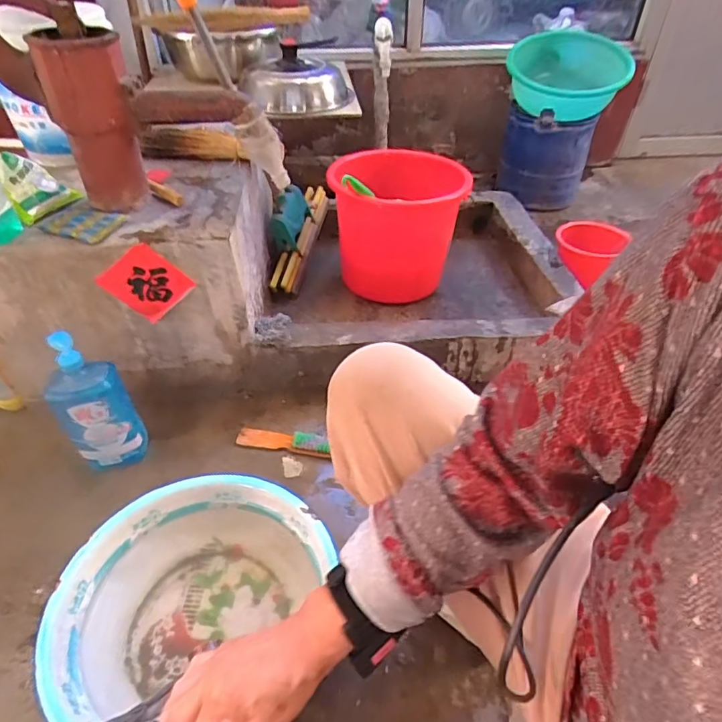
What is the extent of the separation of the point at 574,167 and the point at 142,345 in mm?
1505

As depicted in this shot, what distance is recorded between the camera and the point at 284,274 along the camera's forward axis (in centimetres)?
130.9

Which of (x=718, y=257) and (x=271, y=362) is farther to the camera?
(x=271, y=362)

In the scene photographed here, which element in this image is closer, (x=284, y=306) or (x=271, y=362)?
(x=271, y=362)

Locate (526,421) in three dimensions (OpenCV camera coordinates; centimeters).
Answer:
(10.9, 4.0, 33.4)

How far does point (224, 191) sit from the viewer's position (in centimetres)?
101.9

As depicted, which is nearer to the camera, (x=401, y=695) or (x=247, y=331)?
(x=401, y=695)

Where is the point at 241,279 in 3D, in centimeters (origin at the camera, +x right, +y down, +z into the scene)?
(-22.1, -15.0, 93.6)

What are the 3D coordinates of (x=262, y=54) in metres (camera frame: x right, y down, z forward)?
(-0.317, -0.984, 1.631)

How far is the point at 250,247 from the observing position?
3.519 feet

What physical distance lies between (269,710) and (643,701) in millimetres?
265

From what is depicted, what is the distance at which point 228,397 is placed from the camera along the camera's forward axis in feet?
3.58

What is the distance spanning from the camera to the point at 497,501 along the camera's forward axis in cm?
38.3

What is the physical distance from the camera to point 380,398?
0.48 m

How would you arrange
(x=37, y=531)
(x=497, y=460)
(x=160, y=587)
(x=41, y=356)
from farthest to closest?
(x=41, y=356) → (x=37, y=531) → (x=160, y=587) → (x=497, y=460)

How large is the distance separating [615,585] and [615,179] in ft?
7.06

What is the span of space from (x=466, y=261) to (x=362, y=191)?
0.51m

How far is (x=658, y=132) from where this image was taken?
7.144 feet

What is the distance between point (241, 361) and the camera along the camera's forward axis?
1.04m

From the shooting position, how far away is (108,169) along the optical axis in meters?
0.89

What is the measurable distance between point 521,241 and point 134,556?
117.4cm

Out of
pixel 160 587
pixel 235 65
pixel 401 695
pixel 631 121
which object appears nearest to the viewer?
pixel 401 695

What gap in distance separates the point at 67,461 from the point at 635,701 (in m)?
0.96
